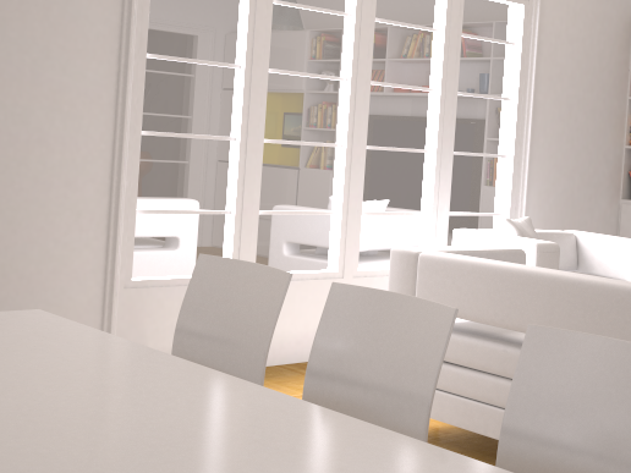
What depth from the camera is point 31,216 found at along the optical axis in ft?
17.3

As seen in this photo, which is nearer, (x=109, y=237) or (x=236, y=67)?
(x=109, y=237)

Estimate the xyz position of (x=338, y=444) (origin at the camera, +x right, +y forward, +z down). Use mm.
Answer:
(46, 2201, 414)

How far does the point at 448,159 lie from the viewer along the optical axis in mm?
7147

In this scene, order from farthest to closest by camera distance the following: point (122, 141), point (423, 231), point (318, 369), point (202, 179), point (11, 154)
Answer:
point (423, 231) > point (202, 179) > point (122, 141) > point (11, 154) > point (318, 369)

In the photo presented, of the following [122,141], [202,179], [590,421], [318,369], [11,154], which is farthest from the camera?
[202,179]

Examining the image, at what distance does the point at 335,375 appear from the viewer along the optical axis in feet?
9.84

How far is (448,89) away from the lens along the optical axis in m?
7.08

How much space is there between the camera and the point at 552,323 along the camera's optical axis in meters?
4.34

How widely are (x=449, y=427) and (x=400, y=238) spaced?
1.99 metres

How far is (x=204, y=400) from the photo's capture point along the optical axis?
2492mm

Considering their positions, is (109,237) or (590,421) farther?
(109,237)

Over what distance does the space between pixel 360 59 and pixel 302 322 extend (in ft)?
5.32

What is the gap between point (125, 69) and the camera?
5485 mm

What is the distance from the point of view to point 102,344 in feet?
10.0

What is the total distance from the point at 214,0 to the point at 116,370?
3.53 meters

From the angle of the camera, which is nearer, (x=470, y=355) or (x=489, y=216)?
(x=470, y=355)

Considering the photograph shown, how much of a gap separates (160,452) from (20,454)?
0.83 feet

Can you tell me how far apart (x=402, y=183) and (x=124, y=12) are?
229 cm

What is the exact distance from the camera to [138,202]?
5708 millimetres

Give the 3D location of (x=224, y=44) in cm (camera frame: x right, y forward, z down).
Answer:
(-50, 594, -106)

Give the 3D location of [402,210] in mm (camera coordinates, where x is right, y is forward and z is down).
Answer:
(566, 6995, -167)

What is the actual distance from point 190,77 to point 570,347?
3.73 metres
